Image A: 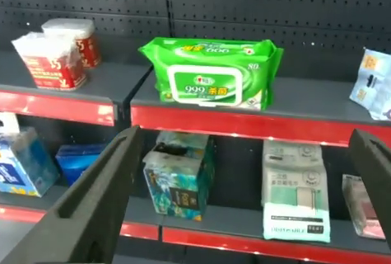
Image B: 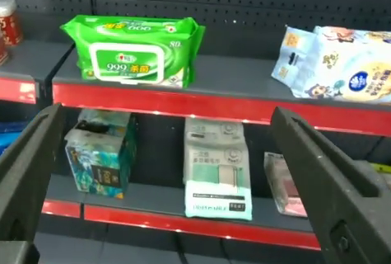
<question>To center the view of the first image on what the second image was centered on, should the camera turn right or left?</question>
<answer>right</answer>
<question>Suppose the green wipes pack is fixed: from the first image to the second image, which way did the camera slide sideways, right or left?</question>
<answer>right</answer>
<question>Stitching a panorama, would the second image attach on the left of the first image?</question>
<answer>no</answer>
